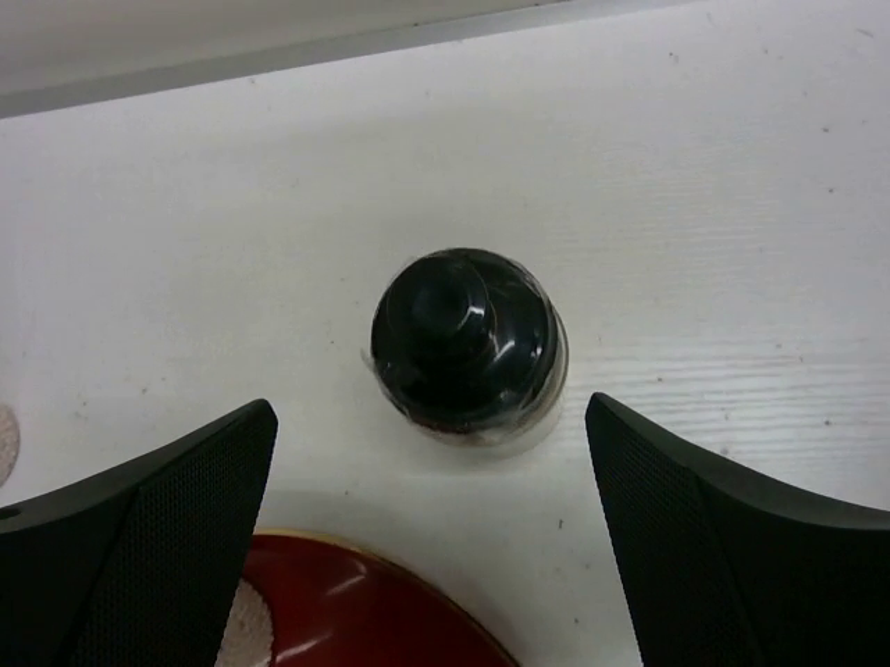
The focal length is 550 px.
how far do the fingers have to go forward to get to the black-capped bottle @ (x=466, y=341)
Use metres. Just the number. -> 0.006
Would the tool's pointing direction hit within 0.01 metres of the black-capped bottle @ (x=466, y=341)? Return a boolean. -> false
